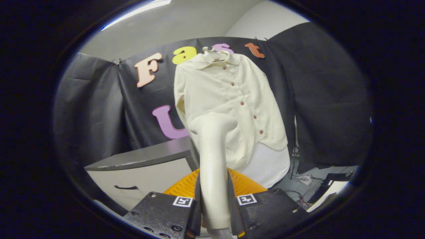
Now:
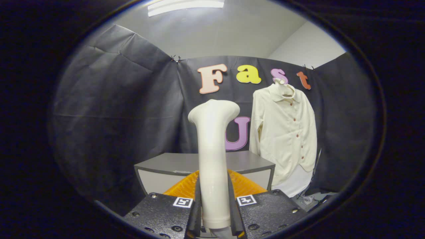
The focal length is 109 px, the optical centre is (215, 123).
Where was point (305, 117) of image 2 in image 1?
[250, 80]
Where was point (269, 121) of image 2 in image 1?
[192, 93]
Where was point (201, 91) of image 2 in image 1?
[138, 84]
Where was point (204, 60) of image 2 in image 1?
[142, 55]
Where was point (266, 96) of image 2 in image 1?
[188, 66]
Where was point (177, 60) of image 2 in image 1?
[118, 62]
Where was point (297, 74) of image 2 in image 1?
[246, 45]
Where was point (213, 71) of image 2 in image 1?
[149, 62]
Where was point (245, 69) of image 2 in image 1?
[182, 51]
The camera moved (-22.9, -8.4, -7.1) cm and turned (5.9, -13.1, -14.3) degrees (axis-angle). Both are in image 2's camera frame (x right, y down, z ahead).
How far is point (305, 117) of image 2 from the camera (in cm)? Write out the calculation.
In image 1: (250, 80)
Lens distortion: too large to triangulate
Depth ≈ 48.8 cm
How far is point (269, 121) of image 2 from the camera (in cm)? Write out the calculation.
In image 1: (192, 93)
Lens distortion: too large to triangulate
Depth ≈ 48.7 cm
